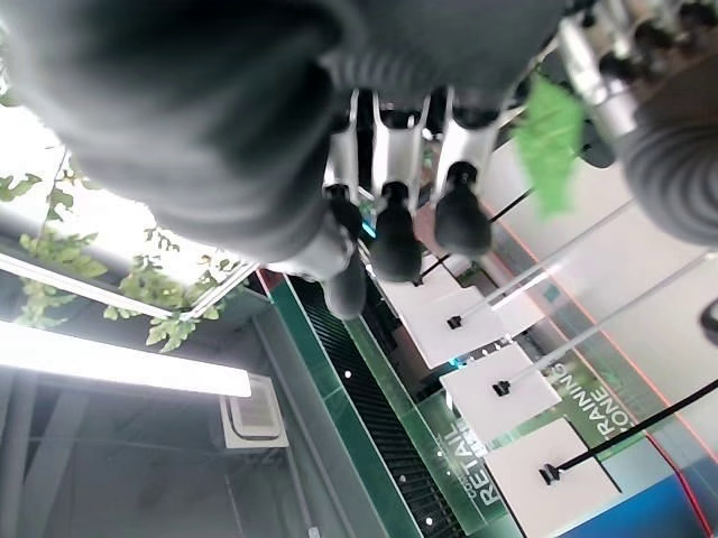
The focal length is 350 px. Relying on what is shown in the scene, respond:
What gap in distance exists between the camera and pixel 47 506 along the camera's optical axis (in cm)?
223.6

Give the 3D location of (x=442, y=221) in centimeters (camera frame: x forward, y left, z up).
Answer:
(11.2, -3.1, 2.1)

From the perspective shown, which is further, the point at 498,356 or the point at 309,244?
the point at 498,356

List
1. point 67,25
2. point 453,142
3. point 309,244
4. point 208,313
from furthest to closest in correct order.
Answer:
1. point 208,313
2. point 453,142
3. point 309,244
4. point 67,25

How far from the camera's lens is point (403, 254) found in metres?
0.109

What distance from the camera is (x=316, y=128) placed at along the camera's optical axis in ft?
0.226

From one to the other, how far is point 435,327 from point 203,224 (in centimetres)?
154.9

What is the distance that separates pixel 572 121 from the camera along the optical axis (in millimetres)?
295

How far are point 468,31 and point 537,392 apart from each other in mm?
1361

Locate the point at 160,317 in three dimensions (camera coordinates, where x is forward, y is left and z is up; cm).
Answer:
(116.6, 59.8, -9.8)

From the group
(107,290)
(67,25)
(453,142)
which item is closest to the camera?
(67,25)

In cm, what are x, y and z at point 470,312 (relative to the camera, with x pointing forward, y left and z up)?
(161.8, -57.2, -11.1)

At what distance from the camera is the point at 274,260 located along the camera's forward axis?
0.276 ft

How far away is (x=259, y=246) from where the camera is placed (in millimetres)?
76

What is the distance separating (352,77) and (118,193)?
0.050 metres

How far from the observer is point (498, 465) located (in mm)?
1125

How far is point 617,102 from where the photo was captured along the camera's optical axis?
16.7 cm

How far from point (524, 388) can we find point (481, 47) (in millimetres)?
1359

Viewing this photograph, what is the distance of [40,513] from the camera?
85.95 inches

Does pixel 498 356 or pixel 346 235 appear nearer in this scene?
pixel 346 235

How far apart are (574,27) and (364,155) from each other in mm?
129

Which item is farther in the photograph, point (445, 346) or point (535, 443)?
point (445, 346)
